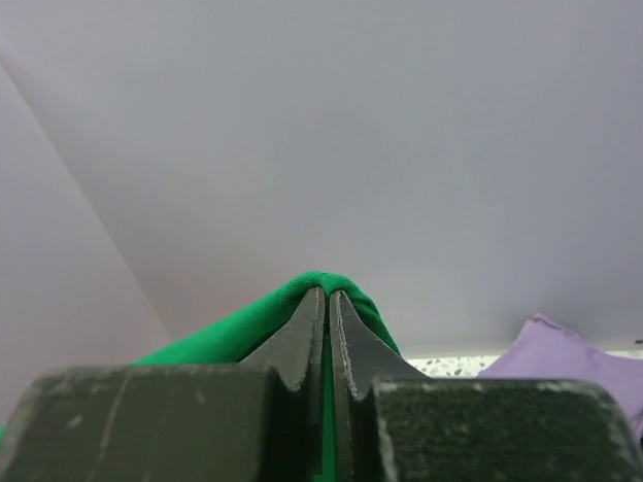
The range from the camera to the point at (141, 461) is 29 mm.
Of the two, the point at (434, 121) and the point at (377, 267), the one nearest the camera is the point at (434, 121).
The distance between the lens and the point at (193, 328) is 1131 mm.
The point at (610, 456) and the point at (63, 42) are 1010 mm apart.
